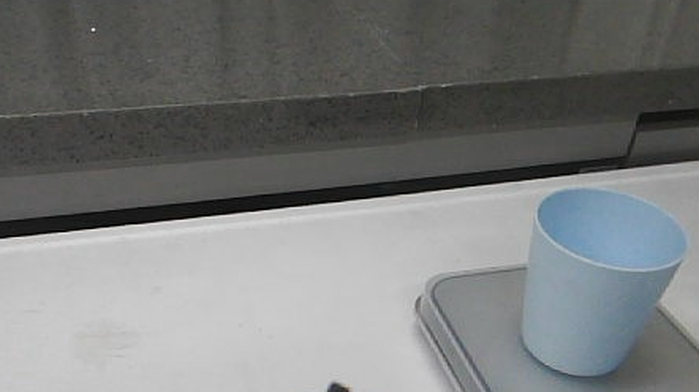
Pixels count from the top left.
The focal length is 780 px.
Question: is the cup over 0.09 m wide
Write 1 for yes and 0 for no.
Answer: 0

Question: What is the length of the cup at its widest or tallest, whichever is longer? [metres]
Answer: 0.101 m.

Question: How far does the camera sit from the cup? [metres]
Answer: 0.428 m.

